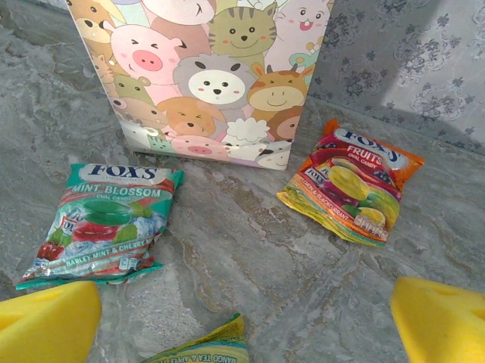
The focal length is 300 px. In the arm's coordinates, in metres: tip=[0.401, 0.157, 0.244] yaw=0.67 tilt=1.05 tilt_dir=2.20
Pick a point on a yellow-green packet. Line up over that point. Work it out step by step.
Yellow-green packet: pixel (204, 349)
Where the gripper would land: (234, 351)
Error right in the picture ≈ -0.026 m
Error up in the picture ≈ 0.001 m
Picture right, in the arm's axes = (cos(yaw), sin(yaw)) = (cos(0.67), sin(0.67)) = (0.784, 0.621)
Picture up, in the arm's axes = (-sin(yaw), cos(yaw)) = (-0.621, 0.784)
Move = error right * picture right + error up * picture up = -0.026 * (0.784, 0.621) + 0.001 * (-0.621, 0.784) = (-0.021, -0.015) m
Target = tip + move = (0.401, 0.157) + (-0.021, -0.015) = (0.380, 0.142) m
Length of the move = sqrt((-0.021)^2 + (-0.015)^2) = 0.026 m
Lined up already (within 0.02 m)? 0.026 >= 0.02, so no
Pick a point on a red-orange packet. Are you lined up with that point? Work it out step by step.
Red-orange packet: pixel (352, 181)
Where the gripper would land: (234, 351)
Error right in the picture ≈ 0.138 m
Error up in the picture ≈ 0.171 m
Picture right, in the arm's axes = (cos(yaw), sin(yaw)) = (cos(0.67), sin(0.67)) = (0.784, 0.621)
Picture up, in the arm's axes = (-sin(yaw), cos(yaw)) = (-0.621, 0.784)
Move = error right * picture right + error up * picture up = 0.138 * (0.784, 0.621) + 0.171 * (-0.621, 0.784) = (0.002, 0.220) m
Target = tip + move = (0.401, 0.157) + (0.002, 0.220) = (0.403, 0.377) m
Length of the move = sqrt(0.002^2 + 0.220^2) = 0.220 m
Lined up (within 0.02 m)? 0.220 >= 0.02, so no
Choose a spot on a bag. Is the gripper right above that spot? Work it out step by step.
Bag: pixel (204, 76)
Where the gripper would land: (234, 351)
Error right in the picture ≈ -0.029 m
Error up in the picture ≈ 0.202 m
Picture right, in the arm's axes = (cos(yaw), sin(yaw)) = (cos(0.67), sin(0.67)) = (0.784, 0.621)
Picture up, in the arm's axes = (-sin(yaw), cos(yaw)) = (-0.621, 0.784)
Move = error right * picture right + error up * picture up = -0.029 * (0.784, 0.621) + 0.202 * (-0.621, 0.784) = (-0.148, 0.140) m
Target = tip + move = (0.401, 0.157) + (-0.148, 0.140) = (0.253, 0.297) m
Length of the move = sqrt((-0.148)^2 + 0.140^2) = 0.204 m
Lined up (within 0.02 m)? 0.204 >= 0.02, so no
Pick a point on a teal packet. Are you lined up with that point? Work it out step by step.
Teal packet: pixel (102, 223)
Where the gripper would land: (234, 351)
Error right in the picture ≈ -0.135 m
Error up in the picture ≈ 0.115 m
Picture right, in the arm's axes = (cos(yaw), sin(yaw)) = (cos(0.67), sin(0.67)) = (0.784, 0.621)
Picture up, in the arm's axes = (-sin(yaw), cos(yaw)) = (-0.621, 0.784)
Move = error right * picture right + error up * picture up = -0.135 * (0.784, 0.621) + 0.115 * (-0.621, 0.784) = (-0.177, 0.006) m
Target = tip + move = (0.401, 0.157) + (-0.177, 0.006) = (0.224, 0.163) m
Length of the move = sqrt((-0.177)^2 + 0.006^2) = 0.177 m
Lined up (within 0.02 m)? 0.177 >= 0.02, so no
